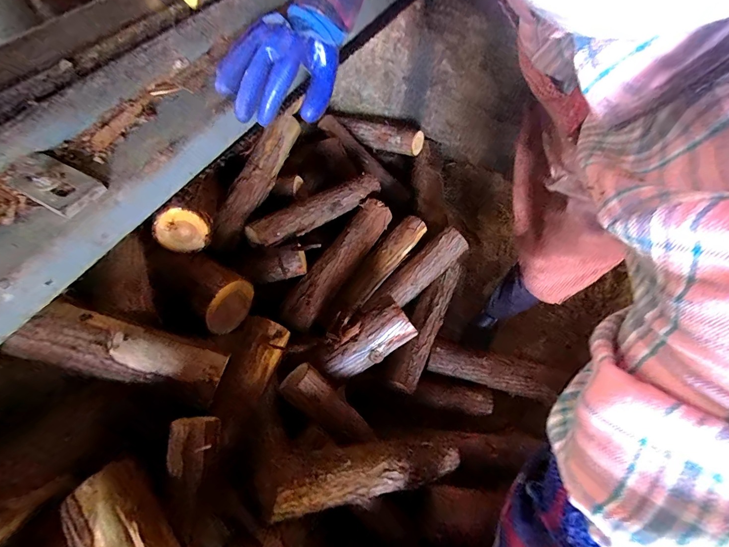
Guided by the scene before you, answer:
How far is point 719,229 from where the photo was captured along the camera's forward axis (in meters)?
0.106

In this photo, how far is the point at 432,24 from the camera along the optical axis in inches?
45.84

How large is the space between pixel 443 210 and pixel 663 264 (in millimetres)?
1343

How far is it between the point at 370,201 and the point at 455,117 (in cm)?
58.7

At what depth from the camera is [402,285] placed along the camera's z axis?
1.090 m

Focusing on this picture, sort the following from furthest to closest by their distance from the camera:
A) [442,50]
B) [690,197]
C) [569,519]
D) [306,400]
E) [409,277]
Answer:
1. [442,50]
2. [409,277]
3. [306,400]
4. [569,519]
5. [690,197]

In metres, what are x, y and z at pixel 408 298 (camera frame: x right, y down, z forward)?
(0.148, 0.084, 1.107)

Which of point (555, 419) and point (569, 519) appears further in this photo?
point (555, 419)

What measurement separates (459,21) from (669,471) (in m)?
1.356

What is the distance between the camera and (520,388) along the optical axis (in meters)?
0.999

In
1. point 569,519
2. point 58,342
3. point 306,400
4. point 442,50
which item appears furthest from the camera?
point 442,50

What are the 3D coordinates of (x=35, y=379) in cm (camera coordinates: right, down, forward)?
(-52.2, 16.9, 53.7)

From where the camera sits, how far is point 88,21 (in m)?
0.419

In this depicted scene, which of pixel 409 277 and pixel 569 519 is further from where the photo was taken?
pixel 409 277

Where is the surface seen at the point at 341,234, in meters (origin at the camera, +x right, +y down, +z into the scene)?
(-0.073, -0.126, 1.077)

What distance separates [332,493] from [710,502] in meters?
0.582

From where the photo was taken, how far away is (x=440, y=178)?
1458 millimetres

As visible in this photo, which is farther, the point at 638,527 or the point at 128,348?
the point at 128,348

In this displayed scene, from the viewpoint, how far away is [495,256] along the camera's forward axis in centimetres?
133.0

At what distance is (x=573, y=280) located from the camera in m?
0.716

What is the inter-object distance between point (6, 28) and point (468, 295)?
154.3cm

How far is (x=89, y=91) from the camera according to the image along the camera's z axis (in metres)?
0.331

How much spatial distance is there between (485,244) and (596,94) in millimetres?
1266
